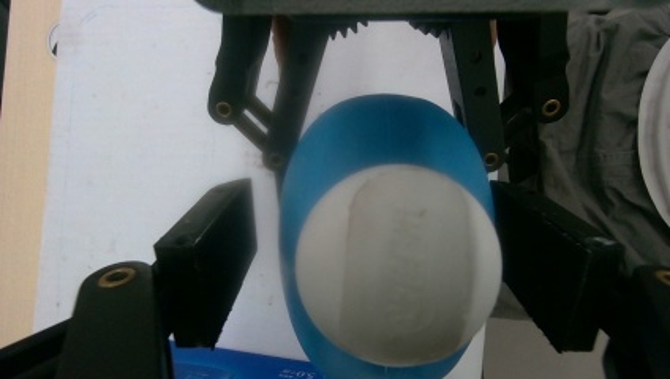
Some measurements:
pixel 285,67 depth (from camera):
0.082 m
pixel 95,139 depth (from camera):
0.395 m
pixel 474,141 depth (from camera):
0.088 m
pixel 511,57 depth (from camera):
0.085 m
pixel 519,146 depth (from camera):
0.488 m
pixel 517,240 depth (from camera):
0.103 m
